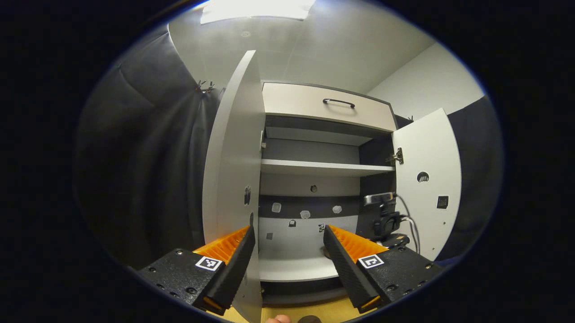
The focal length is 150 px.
In camera coordinates, the spot at [370, 80] has a depth of 1570 millimeters.
The spot at [179, 226] is at a depth of 503 millimeters.
Seen from the camera, of the spot at [296, 83] and the spot at [223, 189] the further one is the spot at [296, 83].
